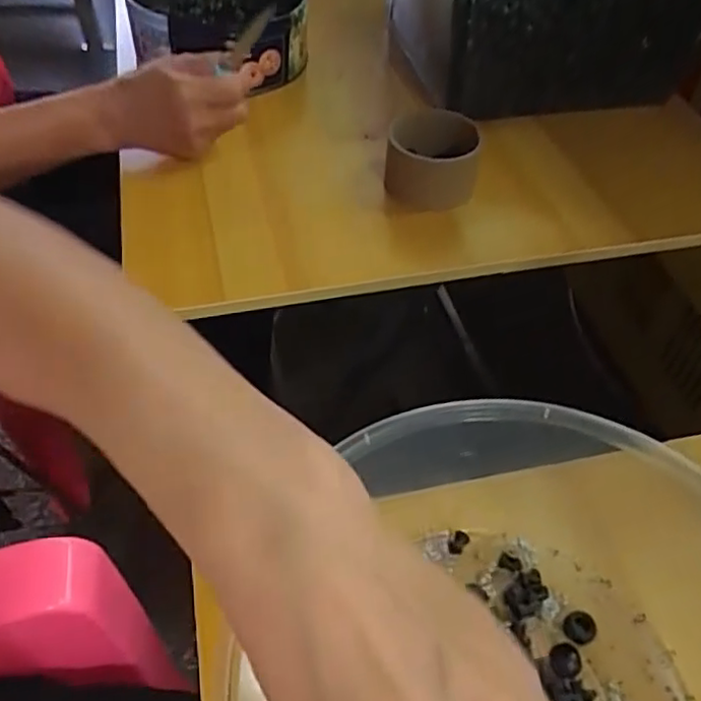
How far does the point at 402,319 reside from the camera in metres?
0.827

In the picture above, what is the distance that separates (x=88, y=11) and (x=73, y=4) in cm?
17.0

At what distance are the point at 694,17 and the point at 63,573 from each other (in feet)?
2.400

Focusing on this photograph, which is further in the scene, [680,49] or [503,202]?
[680,49]

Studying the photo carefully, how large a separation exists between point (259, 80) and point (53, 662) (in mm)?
577

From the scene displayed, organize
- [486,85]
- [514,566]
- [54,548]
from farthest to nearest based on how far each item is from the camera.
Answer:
[486,85] → [54,548] → [514,566]

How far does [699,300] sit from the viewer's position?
0.853 metres

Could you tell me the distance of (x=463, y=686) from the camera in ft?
0.620

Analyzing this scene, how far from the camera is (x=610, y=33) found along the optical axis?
645 mm

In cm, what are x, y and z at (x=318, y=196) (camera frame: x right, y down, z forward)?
(-3.0, -14.6, 63.3)

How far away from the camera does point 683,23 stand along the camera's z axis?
658 millimetres

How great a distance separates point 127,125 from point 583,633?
0.544m

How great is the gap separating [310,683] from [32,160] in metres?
0.578

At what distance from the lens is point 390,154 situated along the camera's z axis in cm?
60.7

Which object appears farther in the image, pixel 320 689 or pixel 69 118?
pixel 69 118

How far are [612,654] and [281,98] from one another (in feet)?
2.027

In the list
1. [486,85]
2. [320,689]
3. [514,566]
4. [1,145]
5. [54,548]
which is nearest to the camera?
[320,689]

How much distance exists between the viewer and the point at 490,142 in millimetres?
662

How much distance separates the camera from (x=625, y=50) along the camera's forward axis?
2.189ft

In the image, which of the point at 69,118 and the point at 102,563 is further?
the point at 69,118

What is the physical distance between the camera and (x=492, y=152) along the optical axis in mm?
652

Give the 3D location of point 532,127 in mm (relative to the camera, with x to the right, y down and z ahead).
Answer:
(189, -231, 693)

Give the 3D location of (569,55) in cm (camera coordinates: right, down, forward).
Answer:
(21.5, -29.0, 65.7)
